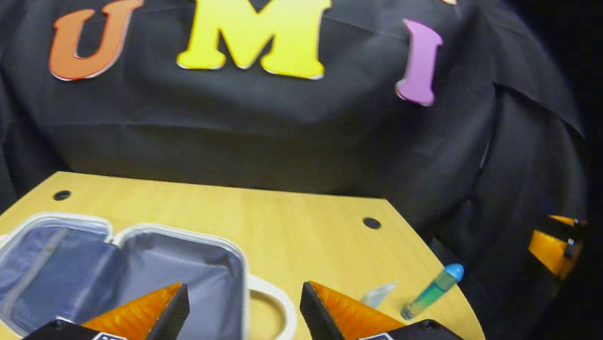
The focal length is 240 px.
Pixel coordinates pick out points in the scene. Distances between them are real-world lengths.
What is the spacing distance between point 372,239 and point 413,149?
325mm

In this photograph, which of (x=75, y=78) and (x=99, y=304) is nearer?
(x=99, y=304)

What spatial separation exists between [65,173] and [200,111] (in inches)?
20.08

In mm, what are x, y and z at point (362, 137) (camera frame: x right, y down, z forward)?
(162, -97, 589)

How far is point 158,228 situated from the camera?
0.297 metres

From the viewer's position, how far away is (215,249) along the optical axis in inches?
12.47

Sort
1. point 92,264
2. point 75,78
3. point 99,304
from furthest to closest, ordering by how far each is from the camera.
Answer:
point 75,78, point 92,264, point 99,304

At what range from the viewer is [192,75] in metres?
0.432

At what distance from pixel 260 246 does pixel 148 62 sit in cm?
52.6

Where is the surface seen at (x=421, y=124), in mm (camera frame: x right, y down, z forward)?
(353, -153, 601)

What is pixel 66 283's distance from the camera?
0.478ft

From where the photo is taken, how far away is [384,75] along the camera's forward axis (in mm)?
521

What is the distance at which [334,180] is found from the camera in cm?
63.7

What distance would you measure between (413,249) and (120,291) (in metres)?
0.613

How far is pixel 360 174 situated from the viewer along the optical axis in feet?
2.107

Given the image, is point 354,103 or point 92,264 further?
point 354,103

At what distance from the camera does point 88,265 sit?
7.41 inches

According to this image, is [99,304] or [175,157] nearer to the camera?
[99,304]

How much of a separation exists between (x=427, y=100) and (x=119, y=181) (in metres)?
0.890

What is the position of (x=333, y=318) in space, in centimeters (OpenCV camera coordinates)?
(2.0, 7.9, 9.0)

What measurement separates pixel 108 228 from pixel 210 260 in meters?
0.177

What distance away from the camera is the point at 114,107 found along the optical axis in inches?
16.24

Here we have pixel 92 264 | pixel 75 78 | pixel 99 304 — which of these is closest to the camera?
pixel 99 304
